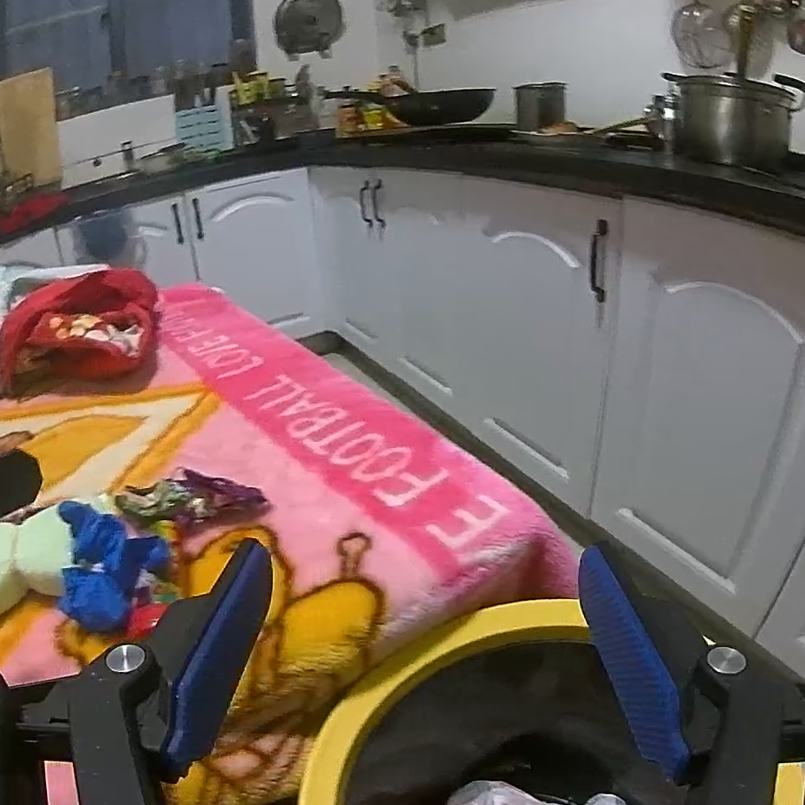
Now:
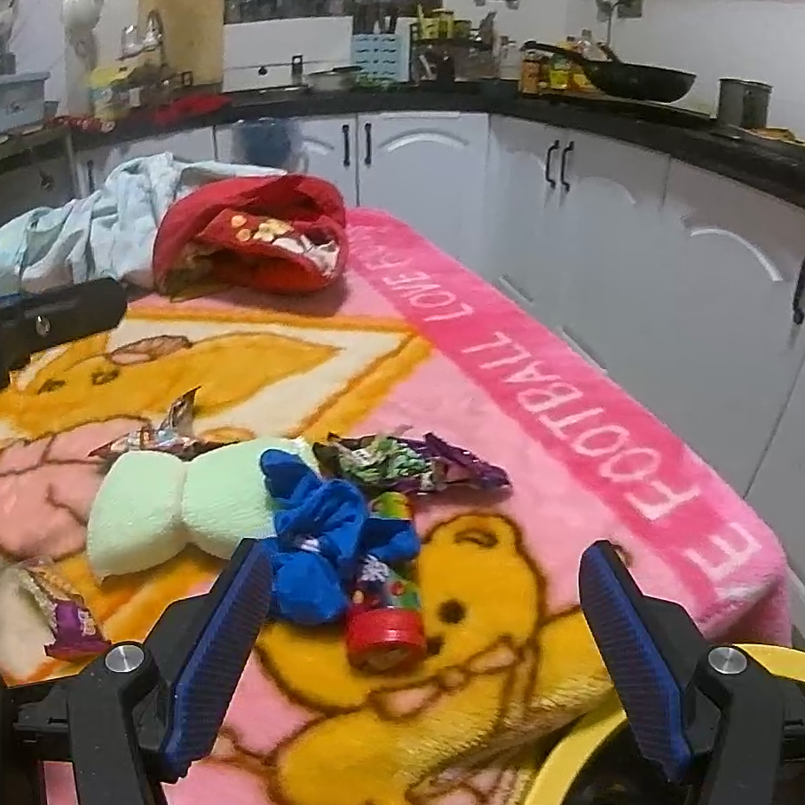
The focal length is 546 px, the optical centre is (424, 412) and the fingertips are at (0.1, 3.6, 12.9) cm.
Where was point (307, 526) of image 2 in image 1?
[92, 553]
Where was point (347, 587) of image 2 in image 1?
[126, 595]
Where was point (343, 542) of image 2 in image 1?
[113, 560]
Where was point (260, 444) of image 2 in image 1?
[67, 501]
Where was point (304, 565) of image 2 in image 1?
[93, 583]
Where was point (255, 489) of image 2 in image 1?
[62, 535]
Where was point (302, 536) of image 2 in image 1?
[91, 562]
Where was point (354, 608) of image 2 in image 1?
[132, 609]
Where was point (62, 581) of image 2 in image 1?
out of view
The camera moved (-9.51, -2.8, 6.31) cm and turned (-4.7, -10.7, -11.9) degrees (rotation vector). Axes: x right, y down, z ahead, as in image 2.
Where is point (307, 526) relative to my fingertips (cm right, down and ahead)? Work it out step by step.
Same point in image 1: (92, 553)
Lens distortion: too large to triangulate
Depth ≈ 23.4 cm
Right of the camera ≈ -5.2 cm
Down from the camera ≈ 5.1 cm
Offset = (right, down, depth) − fingertips = (-5.2, 5.1, 23.4) − (0.1, 3.6, 12.9) = (-5.3, 1.5, 10.5) cm
Between the fingers? no
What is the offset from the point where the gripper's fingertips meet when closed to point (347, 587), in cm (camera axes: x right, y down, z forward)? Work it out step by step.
Same point in image 1: (126, 595)
Lens distortion: too large to triangulate
Depth ≈ 23.0 cm
Right of the camera ≈ -3.4 cm
Down from the camera ≈ 7.7 cm
Offset = (right, down, depth) − fingertips = (-3.4, 7.7, 23.0) − (0.1, 3.6, 12.9) = (-3.5, 4.1, 10.1) cm
Between the fingers? no
